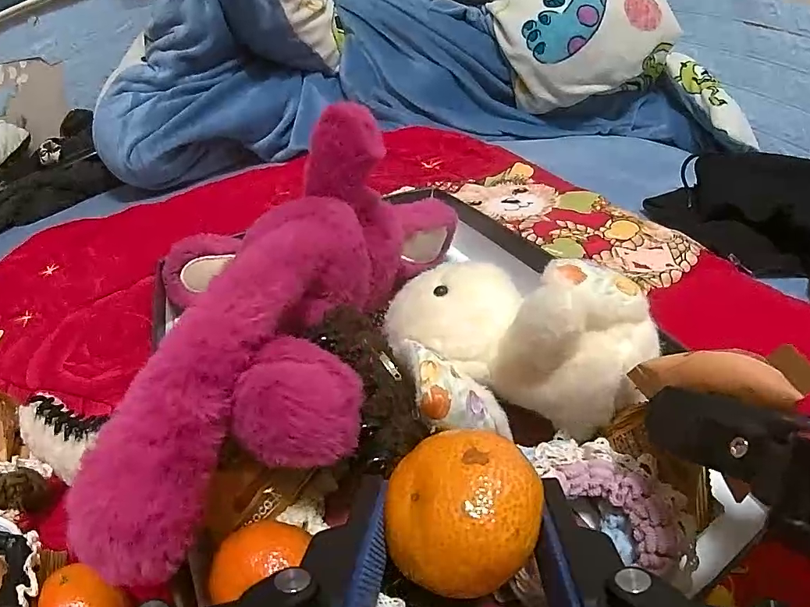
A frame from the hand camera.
Q: Tearing strips off a print of this image starting at its top, which of the large mandarin at (464,513) or the cream plush rabbit is torn away first?
A: The cream plush rabbit.
Q: With depth measured from the camera, does `depth(the cream plush rabbit) < depth(the large mandarin at (464,513))` hold?
A: No.
Q: In a re-render with exponential distance fog, which would show stronger contrast, the cream plush rabbit or the large mandarin at (464,513)?
A: The large mandarin.
Q: If x runs from the photo's left edge rightward, is the magenta plush toy's x minus the large mandarin at (464,513)'s x positive?
A: No.
Q: Suppose the cream plush rabbit and the magenta plush toy swapped spots. In the image, which side of the cream plush rabbit would the magenta plush toy then be on: right or left?
A: Right.
